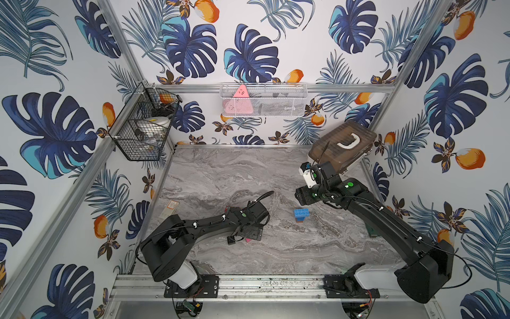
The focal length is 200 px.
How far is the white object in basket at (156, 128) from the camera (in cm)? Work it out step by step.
Physical size ≈ 11.0 cm
Opposite edges: (142, 128), (169, 128)
Size in the image = 169 − 142 = 27 px
Depth = focal length × physical size / size in the image = 200 × 11.0 / 27 = 81.5 cm
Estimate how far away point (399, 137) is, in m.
0.944
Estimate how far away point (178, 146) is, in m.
1.284
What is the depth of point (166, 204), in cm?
97.3
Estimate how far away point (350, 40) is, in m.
0.806
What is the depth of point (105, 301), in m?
0.723
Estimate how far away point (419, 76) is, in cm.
83.6
